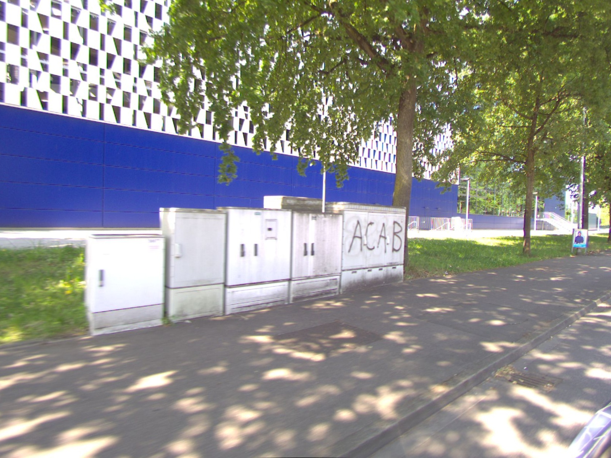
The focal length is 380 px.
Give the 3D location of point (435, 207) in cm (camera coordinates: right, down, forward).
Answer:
(1301, -211, 3794)

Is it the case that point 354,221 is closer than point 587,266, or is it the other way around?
point 354,221

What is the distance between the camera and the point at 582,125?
16.2 metres

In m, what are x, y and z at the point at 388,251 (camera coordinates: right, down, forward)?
(1.71, 0.45, 7.81)

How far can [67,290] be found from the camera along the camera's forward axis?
421cm

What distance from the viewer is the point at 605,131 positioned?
16.4 metres

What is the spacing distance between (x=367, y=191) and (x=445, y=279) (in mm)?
22192

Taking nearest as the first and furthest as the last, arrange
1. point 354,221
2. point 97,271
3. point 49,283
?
point 97,271, point 49,283, point 354,221

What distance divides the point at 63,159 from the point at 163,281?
15051 millimetres

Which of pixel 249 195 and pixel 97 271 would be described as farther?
pixel 249 195

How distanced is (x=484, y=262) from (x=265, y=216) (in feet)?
31.3

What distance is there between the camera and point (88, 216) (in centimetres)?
1713

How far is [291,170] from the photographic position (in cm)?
2515

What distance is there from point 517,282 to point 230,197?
53.8ft

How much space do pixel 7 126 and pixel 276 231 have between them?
1525 centimetres

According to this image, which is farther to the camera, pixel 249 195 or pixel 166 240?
pixel 249 195

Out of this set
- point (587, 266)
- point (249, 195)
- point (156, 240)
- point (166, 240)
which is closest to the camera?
point (156, 240)

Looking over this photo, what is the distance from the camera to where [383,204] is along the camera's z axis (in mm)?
7623

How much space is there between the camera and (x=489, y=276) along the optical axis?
31.6 ft

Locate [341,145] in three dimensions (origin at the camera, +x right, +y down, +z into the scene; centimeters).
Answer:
(130, -287, 1350)

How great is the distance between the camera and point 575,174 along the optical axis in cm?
2076

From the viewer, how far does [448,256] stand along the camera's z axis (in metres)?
14.0

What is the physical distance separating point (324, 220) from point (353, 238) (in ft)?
2.86
